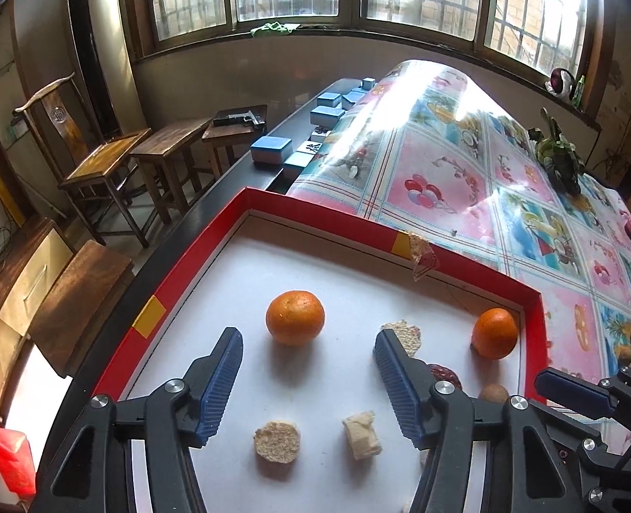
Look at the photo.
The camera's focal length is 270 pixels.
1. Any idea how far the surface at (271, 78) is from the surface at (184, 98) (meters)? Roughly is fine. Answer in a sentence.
The vector from the surface at (271, 78) to the surface at (184, 98) has a length of 0.59 m.
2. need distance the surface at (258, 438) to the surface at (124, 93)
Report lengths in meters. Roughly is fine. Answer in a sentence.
Between the surface at (258, 438) and the surface at (124, 93), the distance is 1.79 m.
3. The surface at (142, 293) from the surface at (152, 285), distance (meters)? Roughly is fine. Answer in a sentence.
The Euclidean distance from the surface at (142, 293) to the surface at (152, 285) measures 0.01 m.
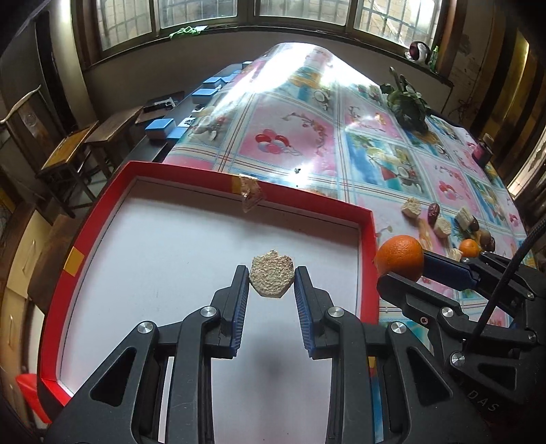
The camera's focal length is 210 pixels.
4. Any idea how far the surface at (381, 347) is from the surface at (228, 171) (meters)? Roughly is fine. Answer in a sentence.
The vector from the surface at (381, 347) to the surface at (228, 171) has a length of 0.22 m.
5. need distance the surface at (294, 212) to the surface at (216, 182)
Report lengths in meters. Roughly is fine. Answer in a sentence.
Between the surface at (294, 212) and the surface at (216, 182), the distance is 0.08 m.
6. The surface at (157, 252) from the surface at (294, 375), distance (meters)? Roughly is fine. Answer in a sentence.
The Euclidean distance from the surface at (157, 252) to the surface at (294, 375) measures 0.15 m.
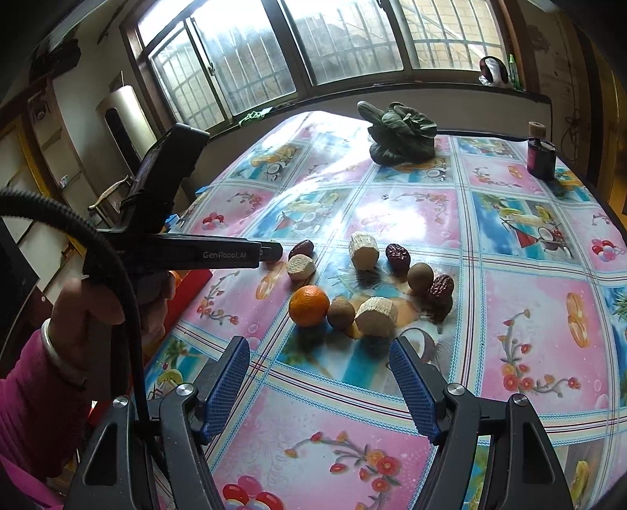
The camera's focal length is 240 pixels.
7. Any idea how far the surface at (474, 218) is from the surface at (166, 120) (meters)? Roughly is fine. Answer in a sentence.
The vector from the surface at (474, 218) to the surface at (166, 120) has a length of 2.34 m.
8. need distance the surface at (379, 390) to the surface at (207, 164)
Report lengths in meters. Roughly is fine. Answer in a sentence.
Between the surface at (379, 390) and the surface at (207, 164), the distance is 1.98 m.
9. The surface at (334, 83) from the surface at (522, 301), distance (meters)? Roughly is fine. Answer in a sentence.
The Euclidean distance from the surface at (334, 83) to the surface at (522, 301) measures 1.47 m.
